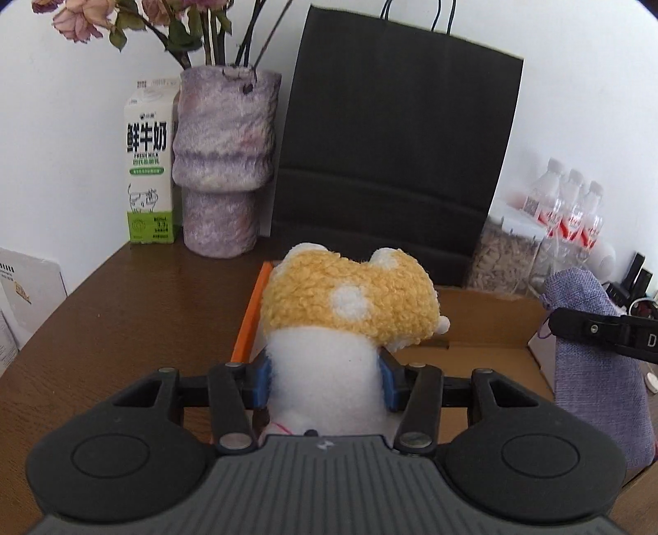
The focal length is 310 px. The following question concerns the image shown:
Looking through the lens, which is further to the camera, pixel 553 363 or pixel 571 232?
pixel 571 232

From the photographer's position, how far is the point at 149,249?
0.38 meters

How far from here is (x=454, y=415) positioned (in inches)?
8.93

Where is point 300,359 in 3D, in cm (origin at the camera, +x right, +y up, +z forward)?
(-1.0, -3.3, 11.9)

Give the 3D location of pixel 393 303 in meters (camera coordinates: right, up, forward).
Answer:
(0.031, -0.013, 0.140)

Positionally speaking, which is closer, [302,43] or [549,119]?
[302,43]

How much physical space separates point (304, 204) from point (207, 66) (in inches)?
7.84

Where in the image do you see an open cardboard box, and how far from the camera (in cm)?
[485, 324], 29.1 cm

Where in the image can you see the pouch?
[592, 387]

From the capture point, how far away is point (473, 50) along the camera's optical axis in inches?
9.56

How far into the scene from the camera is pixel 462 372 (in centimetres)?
27.2

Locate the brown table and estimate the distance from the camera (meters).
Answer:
[123, 312], 0.268 meters

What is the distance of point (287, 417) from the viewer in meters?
0.11

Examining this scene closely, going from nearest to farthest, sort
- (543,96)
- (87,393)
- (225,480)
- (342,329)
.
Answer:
(225,480), (342,329), (87,393), (543,96)

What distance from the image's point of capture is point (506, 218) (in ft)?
1.10

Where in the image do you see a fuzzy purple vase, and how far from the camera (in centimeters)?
[224, 164], 31.6 centimeters

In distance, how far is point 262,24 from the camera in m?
0.32

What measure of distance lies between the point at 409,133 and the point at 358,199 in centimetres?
9.7

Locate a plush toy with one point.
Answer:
(350, 304)

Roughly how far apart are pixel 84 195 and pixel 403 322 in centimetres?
62.9

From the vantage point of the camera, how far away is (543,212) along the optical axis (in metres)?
0.39

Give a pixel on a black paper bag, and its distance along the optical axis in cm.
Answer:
(391, 156), 31.7 cm

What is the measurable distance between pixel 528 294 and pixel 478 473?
0.41m
